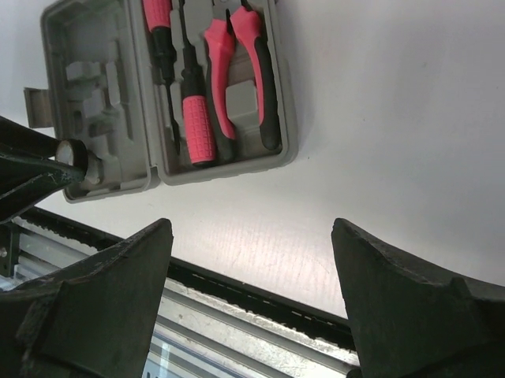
The distance from the camera to the screwdriver seen at (x=199, y=133) is 24.0cm.
To center on the screwdriver seen at (x=199, y=133), the arm must translate left.
Depth-wise, along the approach, the case seen at (x=104, y=101) lies in front of the fingers by 17.0cm.
With the gripper as reference, the bedded pliers sits to the left.
The left-right offset of the case seen at (x=104, y=101) with respect to the end effector is 14.2cm left.
